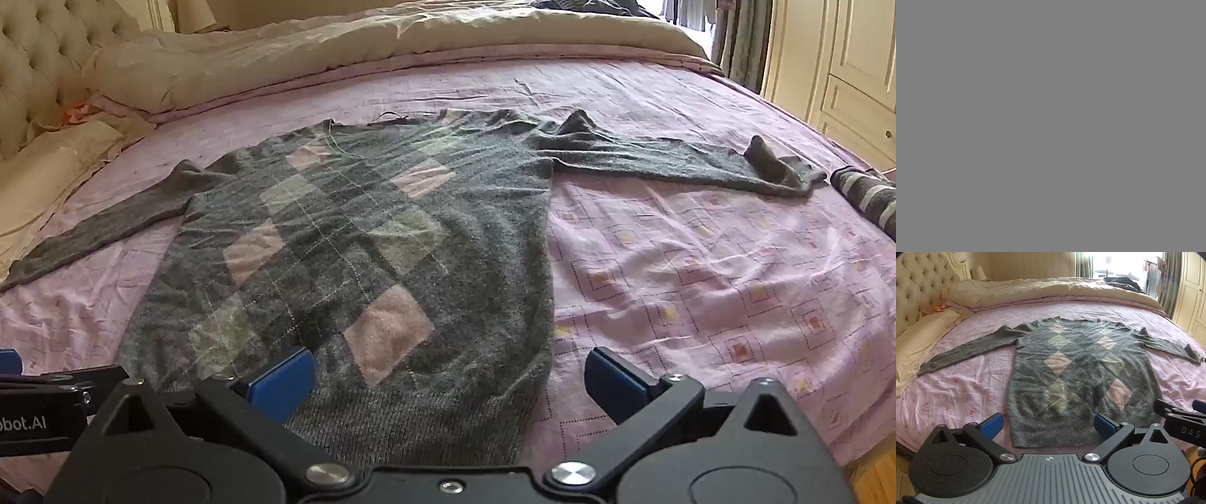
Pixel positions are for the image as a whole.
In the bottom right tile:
From where this photo was taken, how far away is point (977, 282) (cm)?
=> 92.7cm.
What's the distance from my viewpoint to point (1092, 322) (cm)?
=> 51.8cm.
Is the camera closer to point (1087, 436) than to the bed at (954, 387)? (yes/no)
=> Yes.
From where this photo was taken, how far away is point (1157, 295) (cm)?
=> 145.4cm.
Do you think point (1067, 332) or point (997, 402) is closer to the camera?
=> Point (997, 402).
how far away is point (933, 414) from the camera in this shot
In cm, please.
=> 25.6cm.
